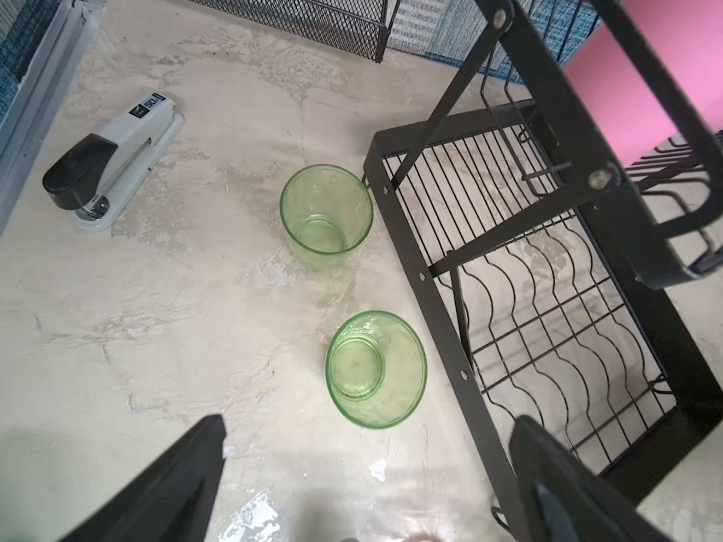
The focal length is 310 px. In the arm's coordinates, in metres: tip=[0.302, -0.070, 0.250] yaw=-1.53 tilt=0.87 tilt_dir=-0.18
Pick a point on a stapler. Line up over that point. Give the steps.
Stapler: pixel (93, 179)
Going straight down, the gripper lands at: (311, 401)
Error right in the image ≈ -0.206 m
Error up in the image ≈ 0.174 m
Image right, in the arm's axes = (cos(yaw), sin(yaw)) = (cos(-1.53), sin(-1.53)) = (0.041, -0.999)
Image up, in the arm's axes = (-sin(yaw), cos(yaw)) = (0.999, 0.041)
Move = error right × image right + error up × image up = -0.206 × (0.041, -0.999) + 0.174 × (0.999, 0.041) = (0.165, 0.213) m
Goal = tip + move = (0.302, -0.070) + (0.165, 0.213) = (0.467, 0.143) m
Distance to move = √(0.165² + 0.213²) = 0.269 m
Lined up to begin with (within 0.02 m)? 0.269 ≥ 0.02, so no
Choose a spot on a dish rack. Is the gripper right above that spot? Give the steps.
Dish rack: pixel (569, 352)
Going straight down, the gripper lands at: (311, 401)
Error right in the image ≈ 0.309 m
Error up in the image ≈ 0.047 m
Image right, in the arm's axes = (cos(yaw), sin(yaw)) = (cos(-1.53), sin(-1.53)) = (0.041, -0.999)
Image up, in the arm's axes = (-sin(yaw), cos(yaw)) = (0.999, 0.041)
Move = error right × image right + error up × image up = 0.309 × (0.041, -0.999) + 0.047 × (0.999, 0.041) = (0.060, -0.307) m
Goal = tip + move = (0.302, -0.070) + (0.060, -0.307) = (0.362, -0.377) m
Distance to move = √(0.060² + (-0.307)²) = 0.313 m
Lined up (within 0.02 m)? 0.313 ≥ 0.02, so no
